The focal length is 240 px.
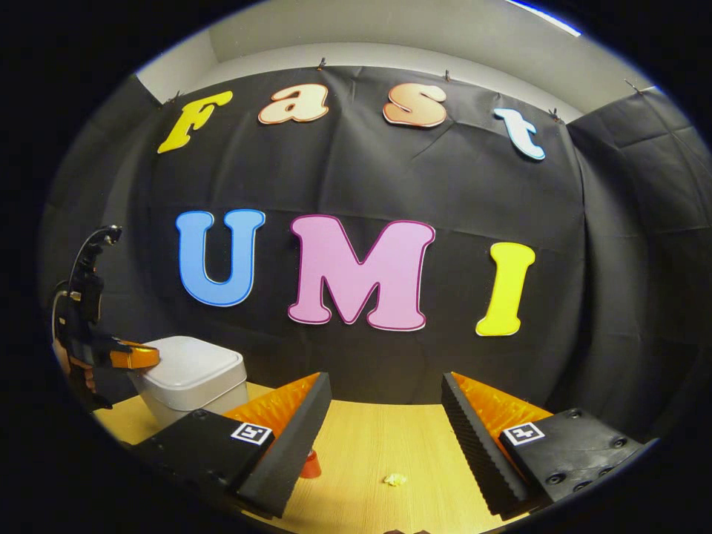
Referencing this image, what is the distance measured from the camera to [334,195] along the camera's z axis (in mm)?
695

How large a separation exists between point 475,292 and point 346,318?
42.6 cm

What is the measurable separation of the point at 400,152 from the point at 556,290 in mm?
822

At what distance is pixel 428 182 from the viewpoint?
26.59 inches

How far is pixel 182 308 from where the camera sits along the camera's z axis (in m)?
0.731

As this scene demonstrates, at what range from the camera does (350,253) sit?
703mm

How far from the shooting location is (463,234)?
2.223 feet

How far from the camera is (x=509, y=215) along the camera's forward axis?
66.3 cm

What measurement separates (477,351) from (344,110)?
1.077 meters

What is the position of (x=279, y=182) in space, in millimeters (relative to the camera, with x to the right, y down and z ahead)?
(-252, -306, 690)

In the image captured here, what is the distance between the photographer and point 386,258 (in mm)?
696

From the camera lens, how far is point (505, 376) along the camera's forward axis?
0.699 m

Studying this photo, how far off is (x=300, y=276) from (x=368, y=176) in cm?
40.8

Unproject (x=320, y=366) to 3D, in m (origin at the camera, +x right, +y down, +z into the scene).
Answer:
(-0.131, 0.385, 0.744)

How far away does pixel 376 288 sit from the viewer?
2.330 feet

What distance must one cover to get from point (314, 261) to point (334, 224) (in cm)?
14.0

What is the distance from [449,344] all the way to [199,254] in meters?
0.939

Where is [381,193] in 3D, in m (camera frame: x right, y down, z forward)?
(0.074, -0.256, 0.687)
